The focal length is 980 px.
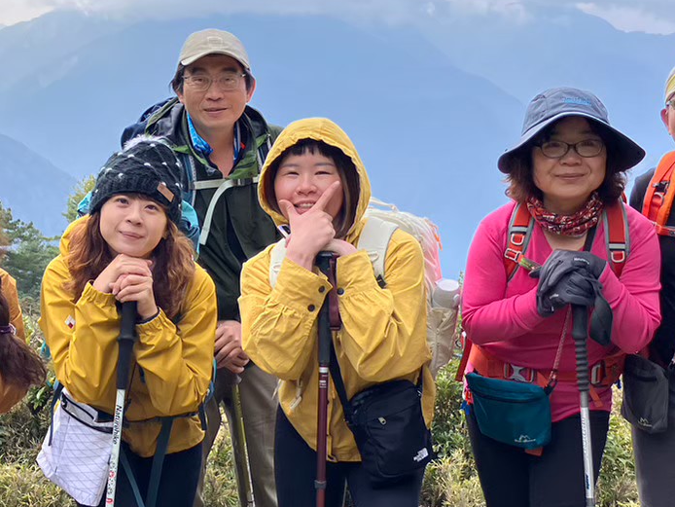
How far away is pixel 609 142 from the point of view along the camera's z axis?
12.8 feet

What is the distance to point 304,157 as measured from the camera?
382 cm

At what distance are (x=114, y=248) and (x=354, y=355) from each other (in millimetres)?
1026

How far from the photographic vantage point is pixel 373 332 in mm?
3546

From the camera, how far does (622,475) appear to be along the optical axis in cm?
714

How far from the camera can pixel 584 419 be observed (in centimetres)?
358

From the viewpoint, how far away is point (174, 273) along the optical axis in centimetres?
380

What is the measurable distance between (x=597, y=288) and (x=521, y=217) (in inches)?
21.7

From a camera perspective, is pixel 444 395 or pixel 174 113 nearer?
pixel 174 113

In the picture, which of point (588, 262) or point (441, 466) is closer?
point (588, 262)

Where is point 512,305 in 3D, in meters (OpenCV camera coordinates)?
(0.65, 0.19, 3.68)

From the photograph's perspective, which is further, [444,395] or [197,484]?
[444,395]

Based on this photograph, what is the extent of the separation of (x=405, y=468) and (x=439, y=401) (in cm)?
461

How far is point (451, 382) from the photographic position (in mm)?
8258

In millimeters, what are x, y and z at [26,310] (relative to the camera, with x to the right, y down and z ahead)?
(-4389, 814, 13671)

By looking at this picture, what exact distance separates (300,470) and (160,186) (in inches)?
49.0

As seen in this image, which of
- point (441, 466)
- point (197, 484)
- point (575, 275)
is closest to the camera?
point (575, 275)

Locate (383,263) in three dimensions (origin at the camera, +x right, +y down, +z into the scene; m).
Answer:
(0.18, 0.04, 3.80)

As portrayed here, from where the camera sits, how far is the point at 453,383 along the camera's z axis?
8251 millimetres

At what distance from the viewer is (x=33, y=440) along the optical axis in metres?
7.36

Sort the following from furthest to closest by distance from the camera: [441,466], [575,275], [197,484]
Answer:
[441,466], [197,484], [575,275]

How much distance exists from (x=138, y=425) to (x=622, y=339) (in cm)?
188

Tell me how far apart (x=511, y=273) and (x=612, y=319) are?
45 cm
